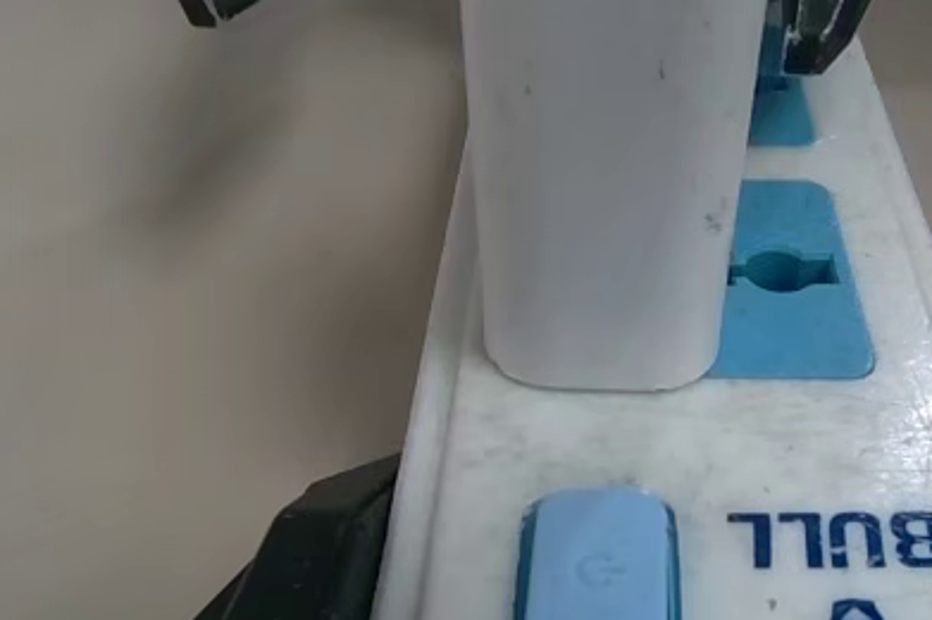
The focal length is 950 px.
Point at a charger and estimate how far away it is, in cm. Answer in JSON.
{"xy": [613, 91], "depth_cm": 7.0}
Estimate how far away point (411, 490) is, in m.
0.08
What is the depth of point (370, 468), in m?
0.09
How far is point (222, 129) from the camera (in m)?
0.17
